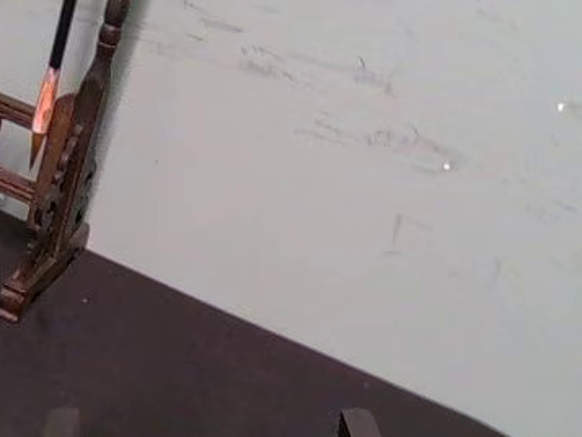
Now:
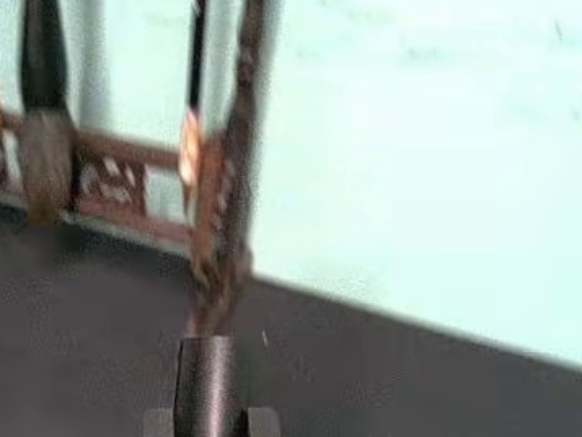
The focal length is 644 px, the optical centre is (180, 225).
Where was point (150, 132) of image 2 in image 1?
[12, 92]
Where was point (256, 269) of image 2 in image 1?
[90, 244]
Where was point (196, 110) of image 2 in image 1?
[57, 70]
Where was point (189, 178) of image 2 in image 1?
[40, 132]
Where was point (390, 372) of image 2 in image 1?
[191, 344]
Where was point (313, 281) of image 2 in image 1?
[139, 261]
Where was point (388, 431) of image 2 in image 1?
[179, 388]
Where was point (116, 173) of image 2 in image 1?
out of view
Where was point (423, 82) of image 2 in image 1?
[255, 91]
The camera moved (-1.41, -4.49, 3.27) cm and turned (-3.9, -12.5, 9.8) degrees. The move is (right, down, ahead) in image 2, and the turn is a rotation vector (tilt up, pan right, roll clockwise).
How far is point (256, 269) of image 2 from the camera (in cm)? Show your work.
Match in image 1: (90, 244)
Lens distortion: small
With the camera's turn undone = (90, 244) rotated by (3.9, 12.5, -9.8) degrees = (231, 203)
Disparity in y = 203 − 269 = -66 px
Pixels from centre = 203 − 225 = -22 px
Depth = (focal length × move down − pixels from centre × move ahead) ÷ disparity = (644 × (-4.49) − (-22) × 3.27) ÷ (-66) = (-2891.56 − (-71.94)) ÷ (-66) = -2819.62 ÷ (-66) = 42.7 cm
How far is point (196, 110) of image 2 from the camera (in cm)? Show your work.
Match in image 1: (57, 70)
Lens distortion: small
With the camera's turn undone = (57, 70) rotated by (3.9, 12.5, -9.8) degrees = (169, 38)
Disparity in y = 38 − 110 = -72 px
Pixels from centre = 38 − 225 = -187 px
Depth = (focal length × move down − pixels from centre × move ahead) ÷ disparity = (644 × (-4.49) − (-187) × 3.27) ÷ (-72) = (-2891.56 − (-611.49)) ÷ (-72) = -2280.07 ÷ (-72) = 31.7 cm
